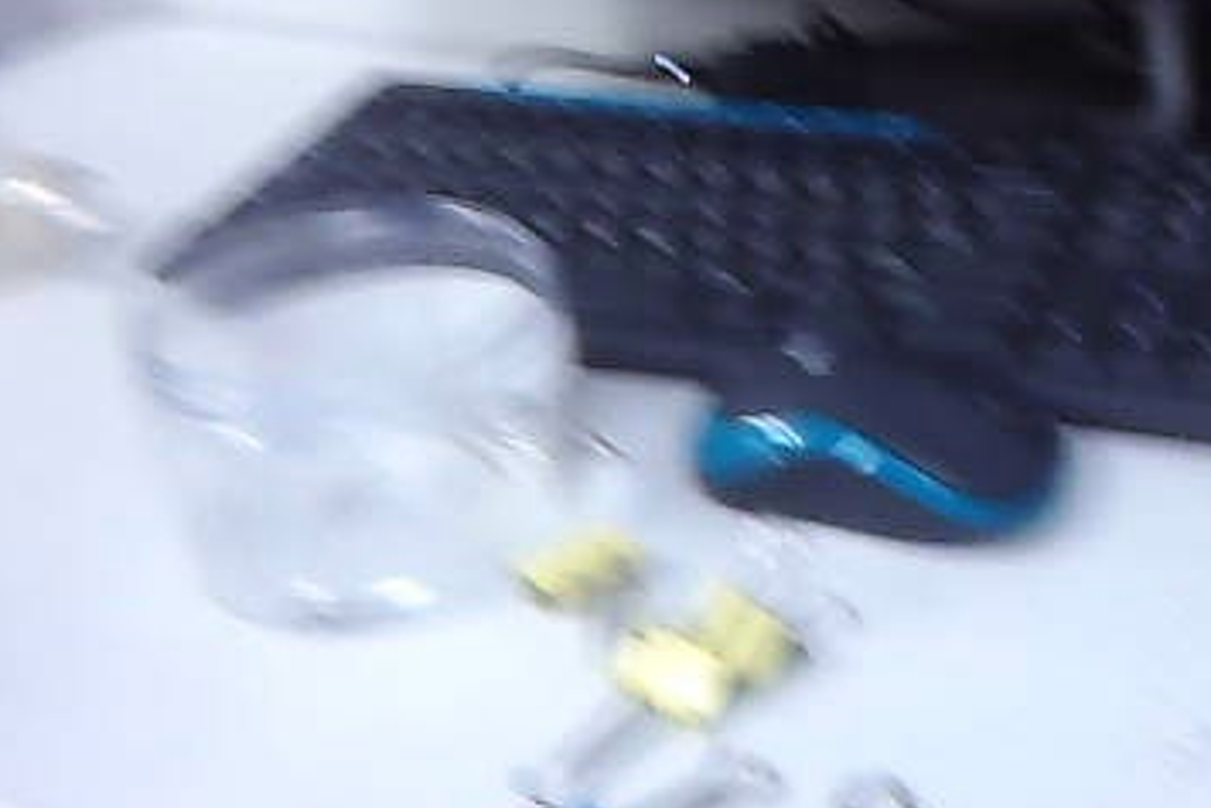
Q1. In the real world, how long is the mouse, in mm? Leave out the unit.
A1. 88

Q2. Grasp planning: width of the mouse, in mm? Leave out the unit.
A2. 44

